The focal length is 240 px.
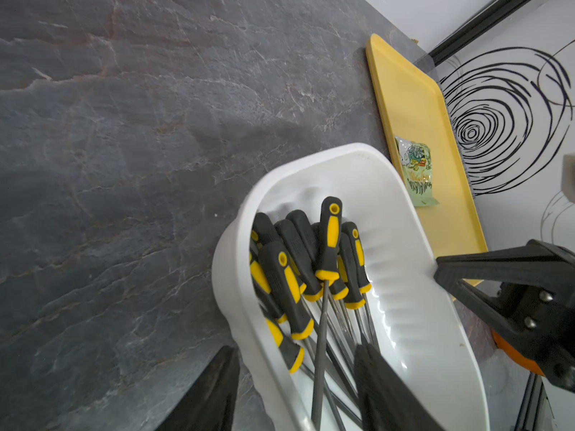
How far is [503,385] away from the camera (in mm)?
384

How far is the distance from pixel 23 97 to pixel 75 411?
5.39 inches

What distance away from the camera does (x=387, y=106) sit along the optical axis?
35.8 centimetres

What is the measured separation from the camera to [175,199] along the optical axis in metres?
0.150

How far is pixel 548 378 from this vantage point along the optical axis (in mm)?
150

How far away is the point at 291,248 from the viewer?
16.1 centimetres

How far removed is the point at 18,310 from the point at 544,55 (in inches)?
33.02

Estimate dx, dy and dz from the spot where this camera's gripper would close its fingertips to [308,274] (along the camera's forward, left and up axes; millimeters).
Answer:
(68, -11, 14)

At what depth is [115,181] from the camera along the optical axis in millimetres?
134

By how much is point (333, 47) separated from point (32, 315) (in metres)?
0.359

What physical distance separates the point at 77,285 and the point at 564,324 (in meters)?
0.282

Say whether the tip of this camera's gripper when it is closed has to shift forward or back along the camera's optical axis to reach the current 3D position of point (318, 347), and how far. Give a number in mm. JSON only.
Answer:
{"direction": "forward", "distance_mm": 55}

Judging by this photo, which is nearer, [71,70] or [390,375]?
[390,375]

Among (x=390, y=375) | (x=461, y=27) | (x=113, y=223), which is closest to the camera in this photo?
(x=390, y=375)

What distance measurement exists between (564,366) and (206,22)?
0.339 m

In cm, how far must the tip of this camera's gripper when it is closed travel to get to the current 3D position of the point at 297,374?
8.3

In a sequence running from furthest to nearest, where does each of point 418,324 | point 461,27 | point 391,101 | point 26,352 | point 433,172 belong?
1. point 461,27
2. point 433,172
3. point 391,101
4. point 418,324
5. point 26,352

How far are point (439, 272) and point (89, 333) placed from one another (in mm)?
226

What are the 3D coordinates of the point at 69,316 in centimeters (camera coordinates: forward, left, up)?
(11.1, 9.8, -4.2)

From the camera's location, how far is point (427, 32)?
56.3 cm

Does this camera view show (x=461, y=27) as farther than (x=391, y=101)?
Yes

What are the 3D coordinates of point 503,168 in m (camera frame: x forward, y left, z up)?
(0.550, -0.512, 0.103)

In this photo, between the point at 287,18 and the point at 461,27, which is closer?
the point at 287,18

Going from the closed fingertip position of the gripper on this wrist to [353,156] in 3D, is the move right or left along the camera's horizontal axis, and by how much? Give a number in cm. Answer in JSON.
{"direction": "right", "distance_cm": 4.5}

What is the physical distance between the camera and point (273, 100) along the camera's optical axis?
222 mm

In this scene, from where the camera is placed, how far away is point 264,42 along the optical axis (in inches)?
9.18

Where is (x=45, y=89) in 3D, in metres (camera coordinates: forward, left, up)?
(0.127, 0.121, 0.059)
